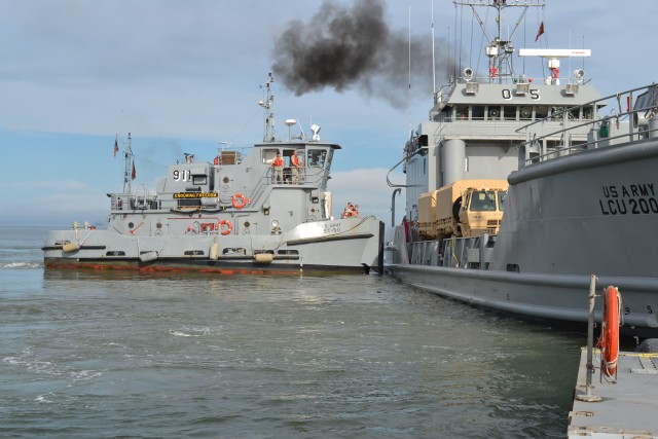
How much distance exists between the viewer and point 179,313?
17.1m

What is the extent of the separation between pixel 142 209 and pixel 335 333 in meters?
20.7

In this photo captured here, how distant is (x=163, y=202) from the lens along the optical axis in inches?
1286

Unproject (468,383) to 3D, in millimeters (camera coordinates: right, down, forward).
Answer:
(1715, 2025, 9539)

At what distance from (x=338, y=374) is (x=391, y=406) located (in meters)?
1.72

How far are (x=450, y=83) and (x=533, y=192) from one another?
14655mm

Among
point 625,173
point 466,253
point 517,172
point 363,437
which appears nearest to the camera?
point 363,437

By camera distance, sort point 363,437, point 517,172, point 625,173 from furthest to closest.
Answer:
1. point 517,172
2. point 625,173
3. point 363,437

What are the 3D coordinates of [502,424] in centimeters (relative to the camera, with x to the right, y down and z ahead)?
(173, 204, 774)

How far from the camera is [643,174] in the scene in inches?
441

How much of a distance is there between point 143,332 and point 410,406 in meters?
6.98

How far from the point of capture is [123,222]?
3303cm

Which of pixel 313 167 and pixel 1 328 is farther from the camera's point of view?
pixel 313 167

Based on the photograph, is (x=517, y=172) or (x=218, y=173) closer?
(x=517, y=172)

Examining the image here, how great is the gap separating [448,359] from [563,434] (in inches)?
154

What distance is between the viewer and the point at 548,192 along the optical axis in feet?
43.5

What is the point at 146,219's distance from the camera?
1284 inches

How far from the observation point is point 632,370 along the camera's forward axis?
25.0 ft

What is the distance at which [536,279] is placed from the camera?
13727mm

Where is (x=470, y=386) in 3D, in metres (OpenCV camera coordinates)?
(1.72, 2.02, 9.42)

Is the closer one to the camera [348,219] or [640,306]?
[640,306]

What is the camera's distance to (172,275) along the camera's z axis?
30.3 meters

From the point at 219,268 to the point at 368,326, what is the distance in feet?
53.3
